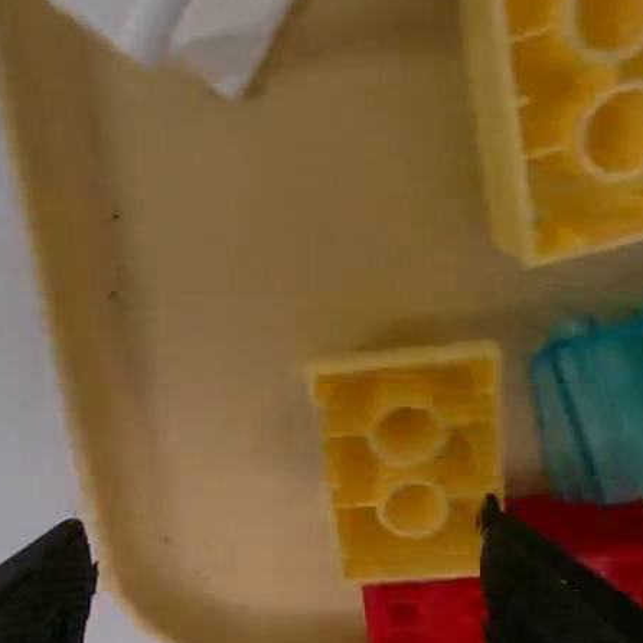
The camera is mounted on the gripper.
To get farther from the translucent teal block at (x=633, y=402), which way should the gripper slide sideways in the camera's view, left or right?
left
If the larger yellow block at (x=619, y=129) were knocked directly away from the small yellow block at (x=415, y=469), would it slide toward the left or right edge of the picture?
right
If someone pokes the right side of the translucent teal block at (x=633, y=402) from the camera's perspective, does it slide closer or farther with respect to the small yellow block at (x=415, y=469)?
closer
Which of the larger yellow block at (x=619, y=129) or the small yellow block at (x=415, y=469) sits with a smaller gap to the image's upper border?
the larger yellow block
